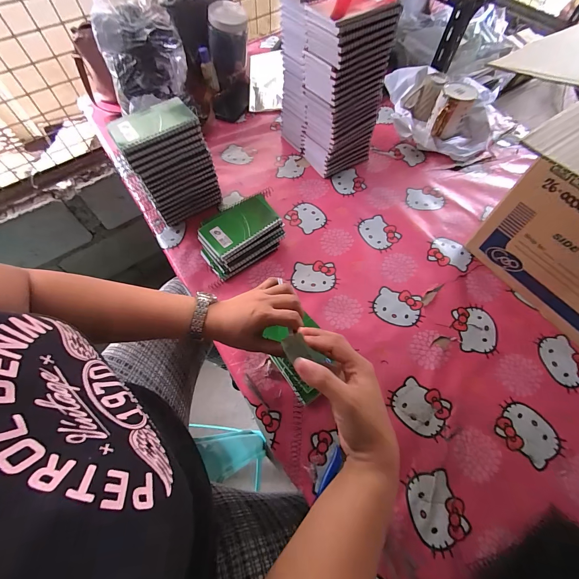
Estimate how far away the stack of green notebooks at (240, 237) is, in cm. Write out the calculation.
Edges: (203, 259), (278, 214)
Physical size ≈ 16.4 cm
Apparent size = √((278 − 203)² + (259 − 214)²) = 87 px
Focal length ≈ 300 px
Distance from the camera = focal length × physical size ÷ apparent size = 300 × 16.4 ÷ 87 = 56.6 cm
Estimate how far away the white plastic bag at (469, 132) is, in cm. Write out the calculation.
Edges: (385, 77), (524, 133)
Physical size ≈ 36.2 cm
Apparent size = √((524 − 385)² + (133 − 77)²) = 150 px
Distance from the camera = focal length × physical size ÷ apparent size = 300 × 36.2 ÷ 150 = 72.4 cm
